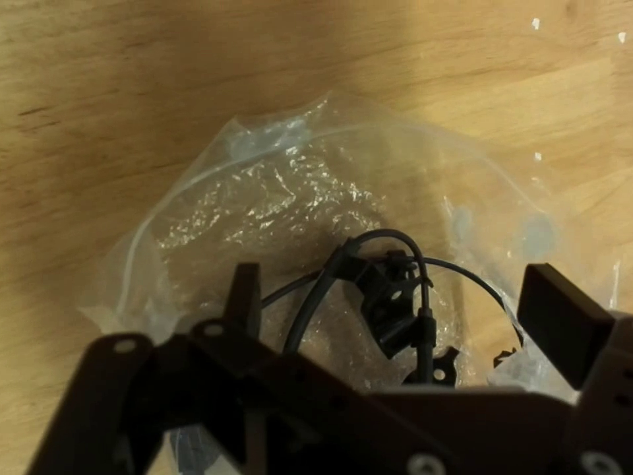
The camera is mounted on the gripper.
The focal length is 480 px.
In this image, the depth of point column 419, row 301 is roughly 11.3 in.
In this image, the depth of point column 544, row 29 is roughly 11.8 in.
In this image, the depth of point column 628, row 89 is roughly 13.3 in.
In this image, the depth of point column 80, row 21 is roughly 8.1 in.
